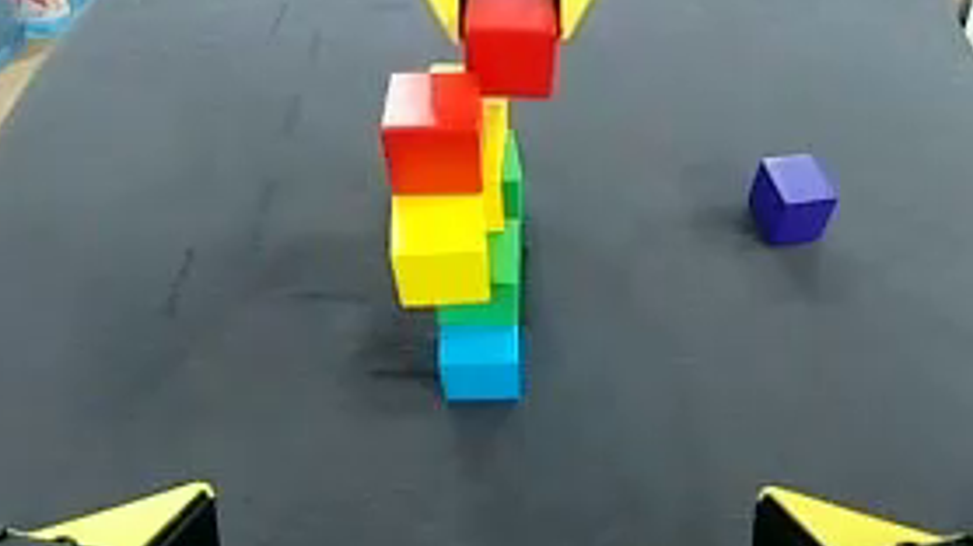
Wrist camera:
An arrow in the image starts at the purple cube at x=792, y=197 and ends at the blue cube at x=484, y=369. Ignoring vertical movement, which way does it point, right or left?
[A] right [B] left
B
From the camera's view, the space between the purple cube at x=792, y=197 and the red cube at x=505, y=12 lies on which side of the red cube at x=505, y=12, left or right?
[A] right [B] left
A
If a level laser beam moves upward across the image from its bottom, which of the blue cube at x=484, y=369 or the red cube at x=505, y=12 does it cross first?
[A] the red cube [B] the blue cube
B
